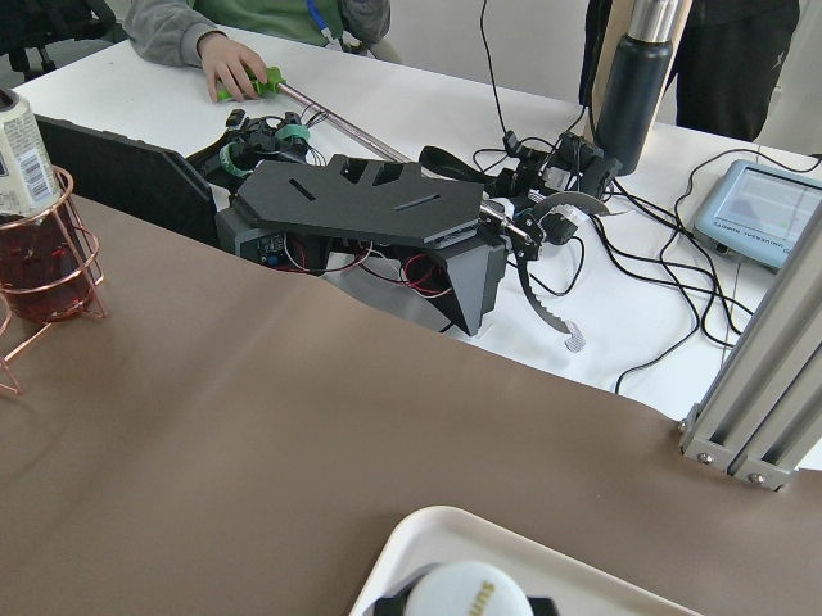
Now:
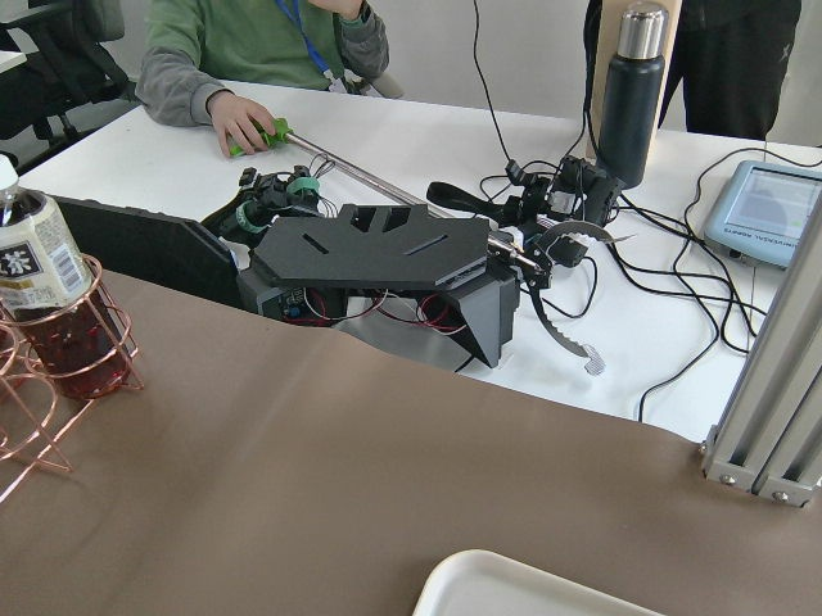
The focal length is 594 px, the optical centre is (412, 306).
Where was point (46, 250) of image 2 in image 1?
[14, 152]
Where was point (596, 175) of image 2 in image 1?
[594, 154]
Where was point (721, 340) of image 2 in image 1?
[700, 331]
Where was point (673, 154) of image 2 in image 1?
[667, 146]
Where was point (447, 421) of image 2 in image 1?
[425, 378]
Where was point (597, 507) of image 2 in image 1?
[572, 475]
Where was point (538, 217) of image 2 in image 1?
[531, 192]
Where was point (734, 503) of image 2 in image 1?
[709, 482]
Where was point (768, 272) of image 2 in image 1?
[751, 270]
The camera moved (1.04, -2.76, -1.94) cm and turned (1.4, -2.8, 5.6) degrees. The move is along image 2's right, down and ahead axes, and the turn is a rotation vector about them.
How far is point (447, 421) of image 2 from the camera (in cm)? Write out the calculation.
In image 1: (425, 378)
Lens distortion: small
Without the rotation = (425, 378) rotated by (-1.4, 2.8, -5.6) degrees = (462, 390)
Disparity in y = 390 - 421 = -31 px
Pixels from centre = 390 - 306 = 84 px
Depth = (focal length * move down - pixels from centre * move ahead) / disparity = (594 * (-2.76) - 84 * (-1.94)) / (-31) = (-1639.44 - (-162.96)) / (-31) = -1476.48 / (-31) = 47.6 cm
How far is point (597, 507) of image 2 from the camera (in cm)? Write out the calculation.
In image 1: (572, 475)
Lens distortion: small
Without the rotation = (572, 475) rotated by (-1.4, 2.8, -5.6) degrees = (622, 475)
Disparity in y = 475 - 507 = -32 px
Pixels from centre = 475 - 306 = 169 px
Depth = (focal length * move down - pixels from centre * move ahead) / disparity = (594 * (-2.76) - 169 * (-1.94)) / (-32) = (-1639.44 - (-327.86)) / (-32) = -1311.58 / (-32) = 41.0 cm
